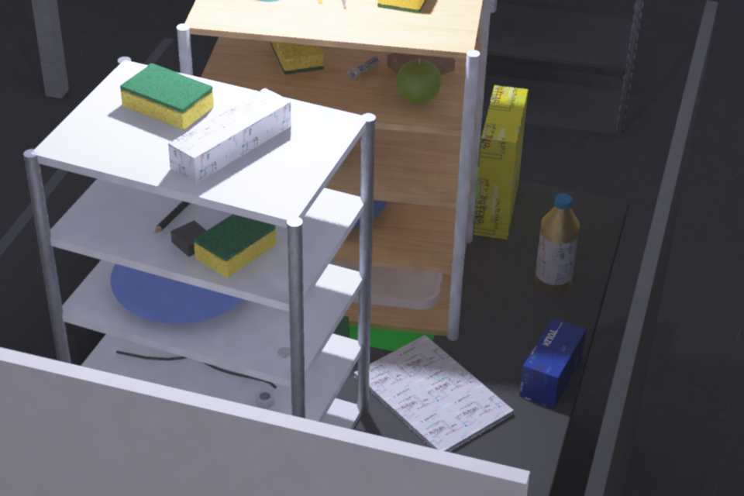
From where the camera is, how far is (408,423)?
231.0 centimetres

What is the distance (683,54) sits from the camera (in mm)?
4505

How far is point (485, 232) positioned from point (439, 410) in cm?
47.7

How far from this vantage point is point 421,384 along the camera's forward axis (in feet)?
7.784

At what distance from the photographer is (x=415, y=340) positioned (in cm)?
245.4

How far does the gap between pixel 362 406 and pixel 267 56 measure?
1.950 ft

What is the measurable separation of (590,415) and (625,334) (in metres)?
1.481

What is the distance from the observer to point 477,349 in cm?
245.6

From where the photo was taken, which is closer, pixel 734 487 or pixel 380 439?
pixel 380 439

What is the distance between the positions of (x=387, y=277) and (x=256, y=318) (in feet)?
1.794

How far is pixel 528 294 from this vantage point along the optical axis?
257.0 centimetres

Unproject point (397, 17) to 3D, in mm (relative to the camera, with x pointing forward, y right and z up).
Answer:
(2199, 40, 353)

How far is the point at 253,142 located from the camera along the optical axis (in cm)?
190.5

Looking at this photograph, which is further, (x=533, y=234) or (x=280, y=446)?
(x=533, y=234)

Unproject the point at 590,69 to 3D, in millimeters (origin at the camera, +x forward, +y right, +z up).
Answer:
(4428, 672, 550)

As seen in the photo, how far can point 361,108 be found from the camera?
2.252 m

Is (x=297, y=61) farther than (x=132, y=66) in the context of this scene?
Yes
